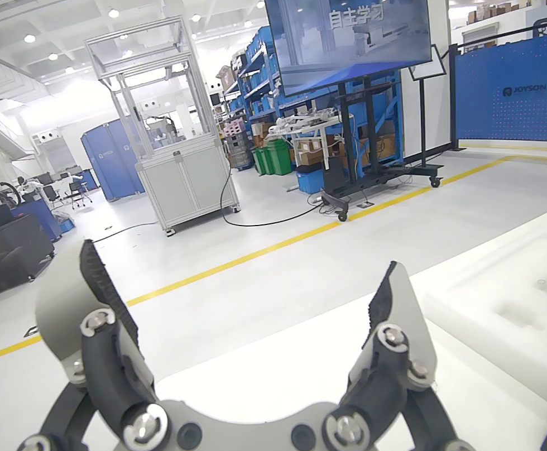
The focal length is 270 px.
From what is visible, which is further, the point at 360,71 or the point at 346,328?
the point at 360,71

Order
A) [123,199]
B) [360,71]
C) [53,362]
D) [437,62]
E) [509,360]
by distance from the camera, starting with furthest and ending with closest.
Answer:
[123,199], [437,62], [360,71], [53,362], [509,360]

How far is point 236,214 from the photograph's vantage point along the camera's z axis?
10.222 feet

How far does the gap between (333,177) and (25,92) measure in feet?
28.327

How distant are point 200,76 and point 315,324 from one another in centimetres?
299.8

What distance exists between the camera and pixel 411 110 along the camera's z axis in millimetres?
3128

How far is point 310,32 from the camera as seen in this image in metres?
2.014

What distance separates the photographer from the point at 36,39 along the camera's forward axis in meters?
5.492

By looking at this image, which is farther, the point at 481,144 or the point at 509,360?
the point at 481,144

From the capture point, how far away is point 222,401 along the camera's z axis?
362 millimetres

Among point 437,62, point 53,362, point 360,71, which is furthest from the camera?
point 437,62

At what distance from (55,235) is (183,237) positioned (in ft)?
10.011

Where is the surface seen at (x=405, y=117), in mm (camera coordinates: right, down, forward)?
(1452, -1187, 3132)

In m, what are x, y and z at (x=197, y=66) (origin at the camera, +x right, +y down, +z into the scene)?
(-0.768, -1.623, 2.749)

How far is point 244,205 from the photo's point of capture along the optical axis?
335.7 cm

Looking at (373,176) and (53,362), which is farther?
(373,176)

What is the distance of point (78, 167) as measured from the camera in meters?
6.781

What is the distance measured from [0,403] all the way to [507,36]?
4.810 meters

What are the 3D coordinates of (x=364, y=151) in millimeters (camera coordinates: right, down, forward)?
(965, -781, 2987)

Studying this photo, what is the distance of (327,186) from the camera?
7.988 ft

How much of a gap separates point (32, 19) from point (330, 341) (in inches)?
314.76

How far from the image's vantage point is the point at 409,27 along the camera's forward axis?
2.275 metres

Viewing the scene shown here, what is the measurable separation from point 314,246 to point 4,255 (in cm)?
347.0
